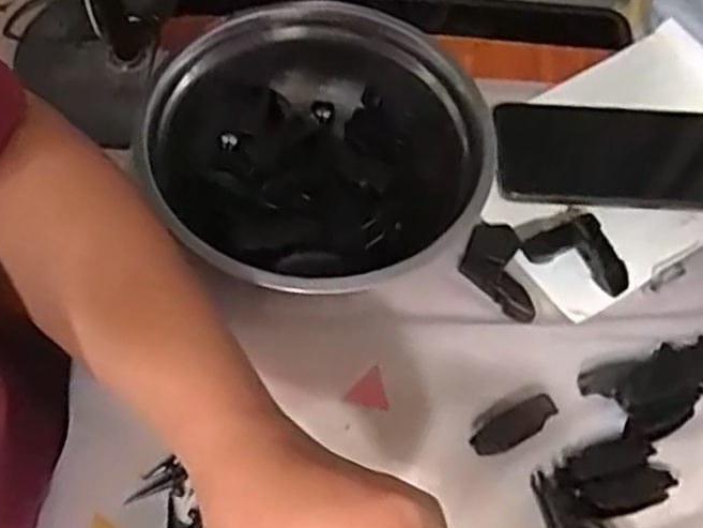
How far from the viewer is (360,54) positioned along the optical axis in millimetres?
497

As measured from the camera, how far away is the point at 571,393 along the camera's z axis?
443mm

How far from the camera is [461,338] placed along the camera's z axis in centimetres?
44.8

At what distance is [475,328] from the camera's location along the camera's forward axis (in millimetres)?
451

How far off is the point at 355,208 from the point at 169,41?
20.3 centimetres

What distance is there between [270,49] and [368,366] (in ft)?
0.711

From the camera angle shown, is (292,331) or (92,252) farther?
(292,331)

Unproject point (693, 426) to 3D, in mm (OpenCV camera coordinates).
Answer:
(190, 90, 434)

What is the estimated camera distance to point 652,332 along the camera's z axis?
0.458 m

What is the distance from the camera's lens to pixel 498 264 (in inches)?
18.71

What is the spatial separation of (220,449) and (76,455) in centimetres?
16.2

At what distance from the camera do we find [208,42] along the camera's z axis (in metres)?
0.471

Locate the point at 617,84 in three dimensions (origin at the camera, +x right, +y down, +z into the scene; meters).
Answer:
(0.185, -0.125, 0.540)

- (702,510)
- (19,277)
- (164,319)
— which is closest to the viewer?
(164,319)

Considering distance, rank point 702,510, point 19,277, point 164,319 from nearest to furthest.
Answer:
point 164,319, point 19,277, point 702,510

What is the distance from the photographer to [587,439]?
43.0 centimetres

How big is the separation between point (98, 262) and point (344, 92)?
0.246 metres

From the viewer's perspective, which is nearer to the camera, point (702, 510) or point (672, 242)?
point (702, 510)

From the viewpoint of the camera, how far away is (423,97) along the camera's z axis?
488 millimetres

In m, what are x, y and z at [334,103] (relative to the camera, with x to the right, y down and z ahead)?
(-0.012, -0.108, 0.516)

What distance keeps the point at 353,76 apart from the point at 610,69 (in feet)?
0.611

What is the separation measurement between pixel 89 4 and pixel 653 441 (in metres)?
1.072
